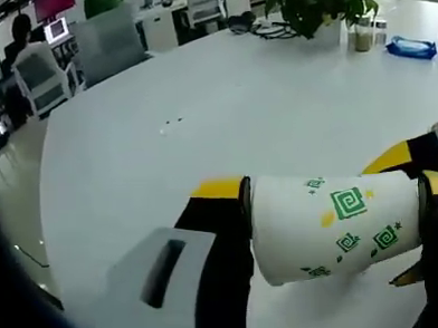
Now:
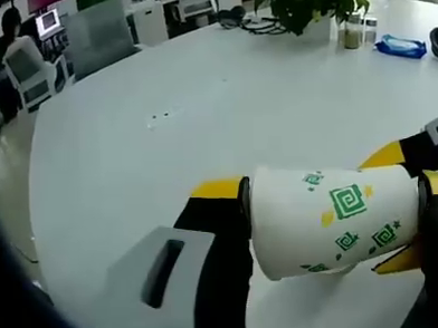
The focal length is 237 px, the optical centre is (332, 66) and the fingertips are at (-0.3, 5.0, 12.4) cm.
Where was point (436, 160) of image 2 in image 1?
out of view
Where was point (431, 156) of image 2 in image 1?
out of view
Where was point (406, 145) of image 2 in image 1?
[413, 145]
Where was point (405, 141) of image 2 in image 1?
[412, 141]
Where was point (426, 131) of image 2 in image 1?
[433, 131]
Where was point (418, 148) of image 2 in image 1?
[424, 149]
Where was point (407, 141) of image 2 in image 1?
[414, 141]
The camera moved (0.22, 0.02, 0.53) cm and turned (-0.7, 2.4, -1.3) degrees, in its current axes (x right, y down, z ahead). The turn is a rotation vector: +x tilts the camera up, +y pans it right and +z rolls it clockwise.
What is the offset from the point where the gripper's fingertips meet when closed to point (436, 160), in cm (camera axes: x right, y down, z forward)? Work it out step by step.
Match in image 1: out of view, so can't triangulate
Depth ≈ 14.6 cm
Right of the camera ≈ 7.4 cm
Down from the camera ≈ 6.6 cm
Offset = (right, down, depth) - fingertips = (7.4, 6.6, 14.6) - (-0.3, 5.0, 12.4) = (7.7, 1.6, 2.2) cm
Would closing now pinch that exact spot? no
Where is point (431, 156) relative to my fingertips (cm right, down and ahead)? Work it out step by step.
Match in image 1: out of view, so can't triangulate
Depth ≈ 14.6 cm
Right of the camera ≈ 7.0 cm
Down from the camera ≈ 6.3 cm
Offset = (right, down, depth) - fingertips = (7.0, 6.3, 14.6) - (-0.3, 5.0, 12.4) = (7.3, 1.3, 2.2) cm
Would closing now pinch that exact spot? no
